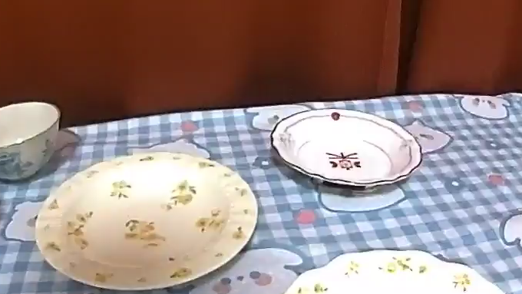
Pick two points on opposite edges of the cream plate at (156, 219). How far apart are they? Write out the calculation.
Real size ≈ 20.2 cm
Edges: (36, 225), (256, 216)
Size in the image = √((256 − 36)² + (225 − 216)²) = 220 px
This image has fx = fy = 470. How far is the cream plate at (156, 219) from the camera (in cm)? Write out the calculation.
Distance = focal length × real size ÷ size in the image = 470 × 20.2 ÷ 220 = 43.2 cm
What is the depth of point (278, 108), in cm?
65.3
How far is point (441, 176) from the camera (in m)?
0.512
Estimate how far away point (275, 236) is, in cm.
44.3
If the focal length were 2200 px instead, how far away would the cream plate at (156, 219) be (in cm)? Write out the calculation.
Distance = focal length × real size ÷ size in the image = 2200 × 20.2 ÷ 220 = 202.0 cm
